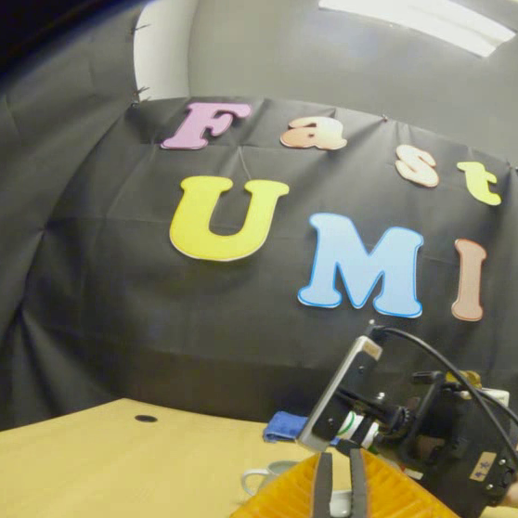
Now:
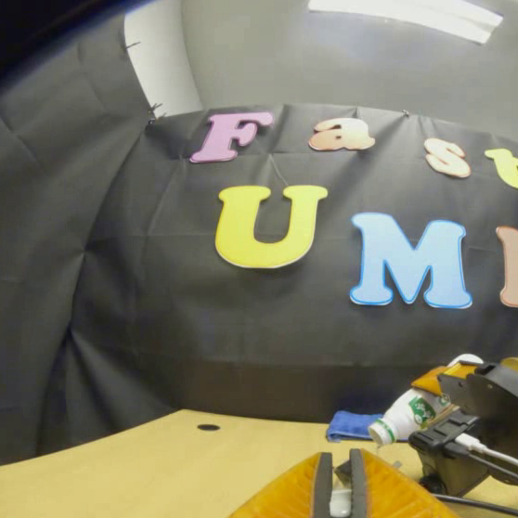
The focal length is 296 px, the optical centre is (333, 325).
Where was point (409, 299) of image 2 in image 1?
[358, 304]
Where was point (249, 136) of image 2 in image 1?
[223, 127]
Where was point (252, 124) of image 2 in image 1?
[228, 115]
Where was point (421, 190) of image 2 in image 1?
[385, 196]
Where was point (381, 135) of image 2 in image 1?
[354, 138]
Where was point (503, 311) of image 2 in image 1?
[453, 323]
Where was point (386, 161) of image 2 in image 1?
[355, 163]
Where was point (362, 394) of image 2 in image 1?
[301, 396]
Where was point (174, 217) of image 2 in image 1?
[135, 202]
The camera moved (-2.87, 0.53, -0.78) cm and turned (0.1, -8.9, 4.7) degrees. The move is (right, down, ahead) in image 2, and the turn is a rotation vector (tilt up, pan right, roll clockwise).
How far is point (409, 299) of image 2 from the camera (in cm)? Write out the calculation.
Match in image 1: (358, 304)
Lens distortion: small
Corrected for the turn = (358, 304) rotated by (-0.1, 8.9, -4.7) degrees = (403, 300)
Shift in x = 403 - 409 = -6 px, too small to triangulate
Depth ≈ 82.6 cm
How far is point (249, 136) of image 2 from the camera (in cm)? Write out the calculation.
Match in image 1: (223, 127)
Lens distortion: too large to triangulate
Depth ≈ 92.7 cm
